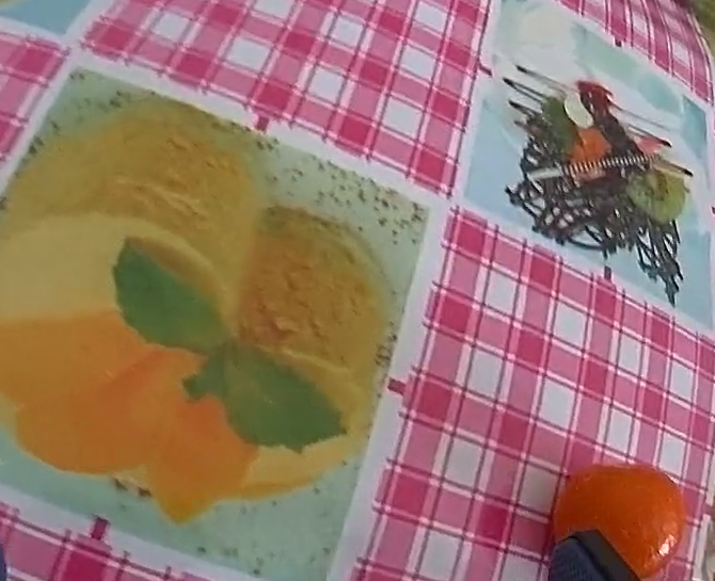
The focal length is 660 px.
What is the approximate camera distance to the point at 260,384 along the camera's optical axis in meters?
0.158

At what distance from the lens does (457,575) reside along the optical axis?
0.518 feet

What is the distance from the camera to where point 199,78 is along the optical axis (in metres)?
0.182

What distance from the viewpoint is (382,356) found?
17.2cm

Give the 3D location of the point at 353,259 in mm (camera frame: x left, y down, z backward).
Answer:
(1, -8, -179)

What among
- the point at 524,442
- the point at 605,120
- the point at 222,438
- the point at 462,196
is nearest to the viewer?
the point at 222,438

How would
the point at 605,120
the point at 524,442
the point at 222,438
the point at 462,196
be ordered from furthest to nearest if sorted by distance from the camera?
the point at 605,120, the point at 462,196, the point at 524,442, the point at 222,438

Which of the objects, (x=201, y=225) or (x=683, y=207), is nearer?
(x=201, y=225)

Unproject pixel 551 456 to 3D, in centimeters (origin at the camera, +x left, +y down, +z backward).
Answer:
(-5.7, 4.7, -18.0)

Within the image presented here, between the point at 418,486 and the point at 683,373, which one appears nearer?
the point at 418,486

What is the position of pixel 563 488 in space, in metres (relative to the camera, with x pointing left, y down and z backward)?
(-0.061, 0.056, -0.178)

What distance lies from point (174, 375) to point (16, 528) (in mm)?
53

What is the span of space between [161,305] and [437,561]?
0.314ft

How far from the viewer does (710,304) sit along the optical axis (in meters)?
0.227

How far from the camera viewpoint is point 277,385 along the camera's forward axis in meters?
0.159

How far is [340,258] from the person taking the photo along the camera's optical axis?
0.582 ft

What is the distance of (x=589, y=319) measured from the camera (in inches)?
7.91

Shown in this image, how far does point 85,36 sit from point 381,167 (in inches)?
3.85

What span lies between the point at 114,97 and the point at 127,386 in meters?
0.083

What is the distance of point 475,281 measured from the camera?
191 mm

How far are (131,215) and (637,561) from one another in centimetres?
15.8

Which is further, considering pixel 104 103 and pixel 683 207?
pixel 683 207

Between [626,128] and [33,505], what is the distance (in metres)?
0.243
